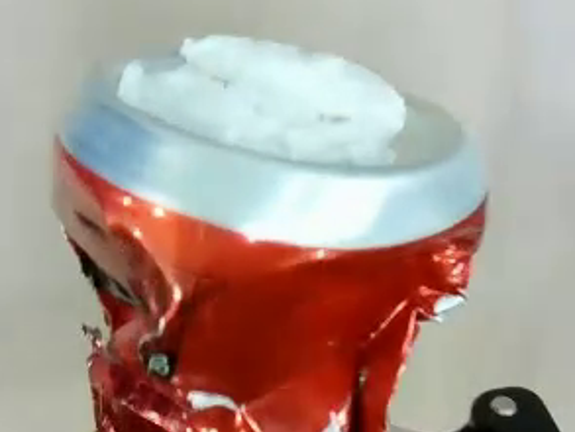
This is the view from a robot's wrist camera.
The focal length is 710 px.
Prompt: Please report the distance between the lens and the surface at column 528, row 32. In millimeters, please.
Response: 197 mm

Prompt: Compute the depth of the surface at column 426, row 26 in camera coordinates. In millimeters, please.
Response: 194 mm

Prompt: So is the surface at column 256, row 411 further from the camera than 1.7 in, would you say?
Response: yes

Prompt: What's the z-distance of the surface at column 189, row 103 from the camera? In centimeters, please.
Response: 9.3 cm

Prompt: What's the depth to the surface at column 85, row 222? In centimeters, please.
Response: 9.2 cm

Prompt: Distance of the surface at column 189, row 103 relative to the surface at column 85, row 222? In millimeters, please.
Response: 21 mm

